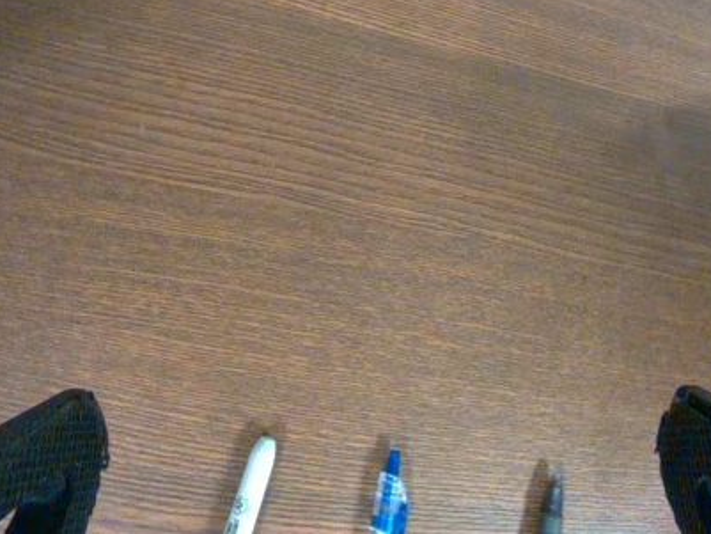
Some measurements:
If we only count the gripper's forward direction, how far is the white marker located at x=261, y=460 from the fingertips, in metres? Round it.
Around 0.11 m to go.
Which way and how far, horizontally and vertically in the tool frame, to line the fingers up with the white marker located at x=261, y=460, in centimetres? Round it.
It's 6 cm to the left and 13 cm down in the gripper's frame.
